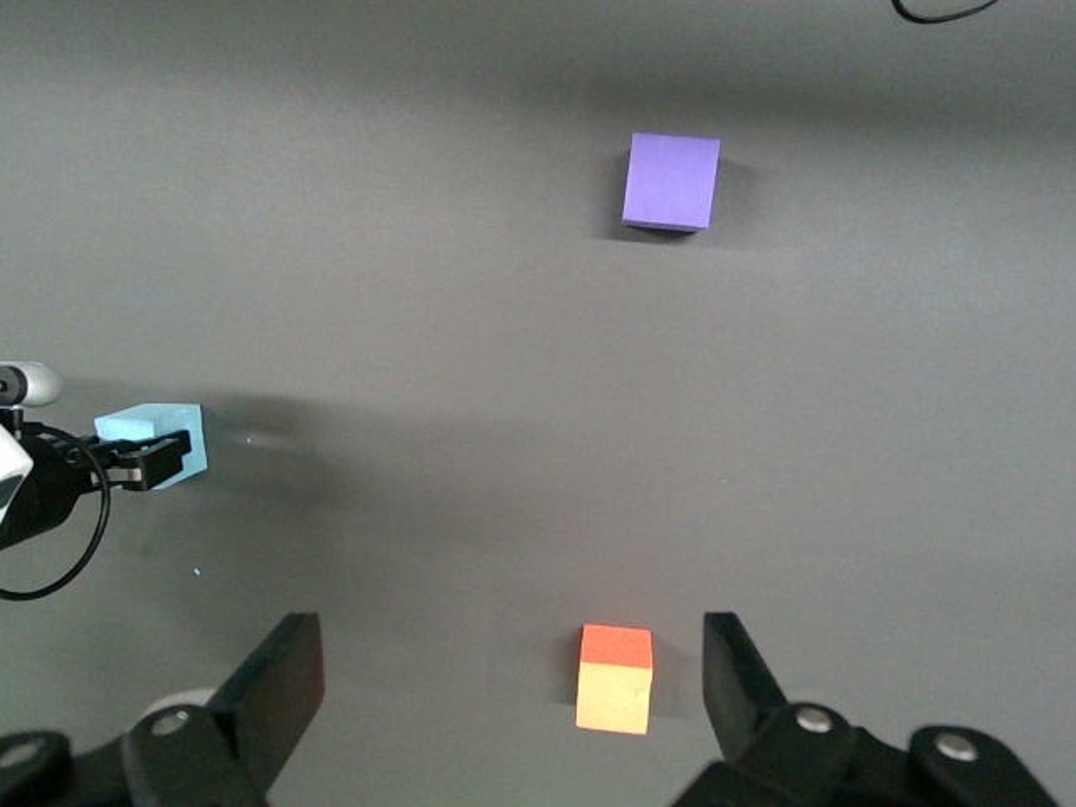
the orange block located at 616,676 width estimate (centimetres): 6.2
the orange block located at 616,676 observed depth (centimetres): 54.2
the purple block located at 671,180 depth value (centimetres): 46.1
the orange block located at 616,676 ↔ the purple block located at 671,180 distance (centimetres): 39.6
